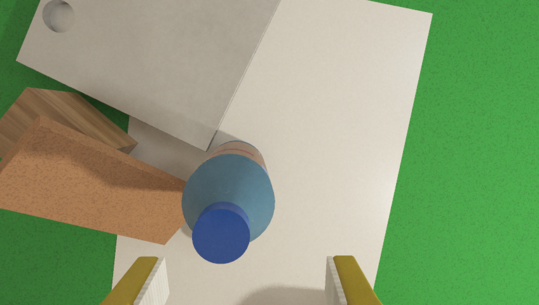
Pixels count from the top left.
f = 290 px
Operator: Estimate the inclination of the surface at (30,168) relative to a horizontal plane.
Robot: 41 degrees
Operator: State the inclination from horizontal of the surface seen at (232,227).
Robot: 0 degrees
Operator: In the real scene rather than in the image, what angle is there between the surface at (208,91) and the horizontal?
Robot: 0 degrees
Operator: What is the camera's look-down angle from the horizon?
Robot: 82 degrees
